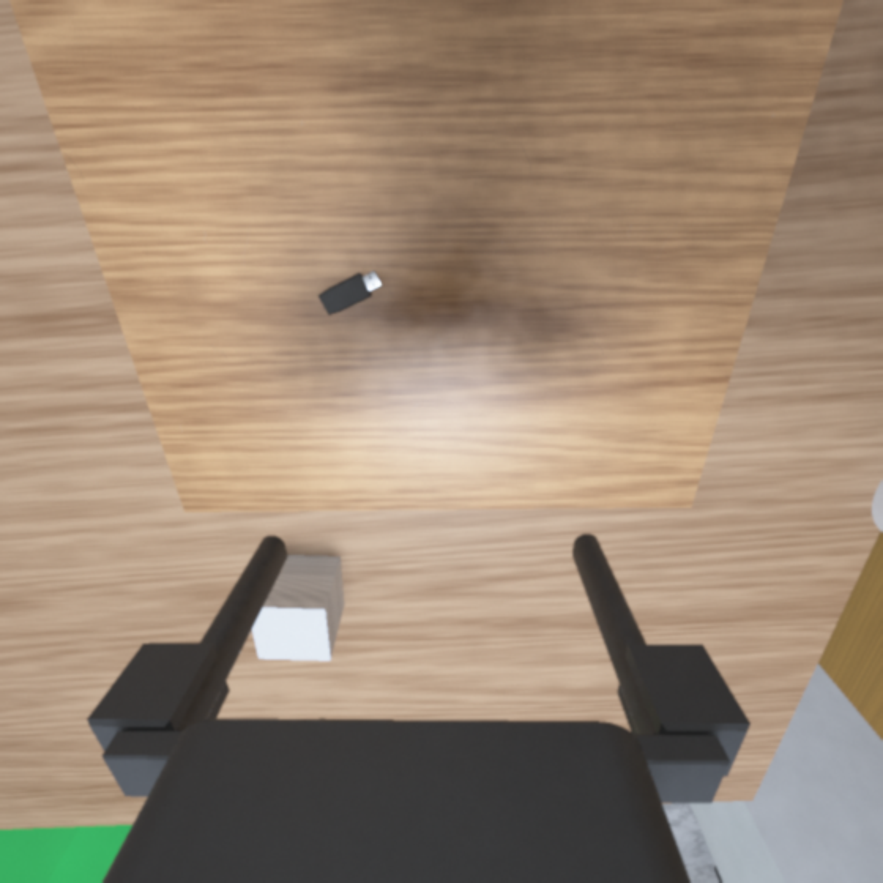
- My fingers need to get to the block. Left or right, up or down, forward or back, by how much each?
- left by 8.1 centimetres, down by 10.1 centimetres, forward by 6.3 centimetres
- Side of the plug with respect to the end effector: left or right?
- left
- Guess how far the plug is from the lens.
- 22.0 centimetres
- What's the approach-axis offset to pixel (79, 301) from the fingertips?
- 10.2 centimetres
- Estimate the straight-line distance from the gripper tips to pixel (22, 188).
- 25.0 centimetres
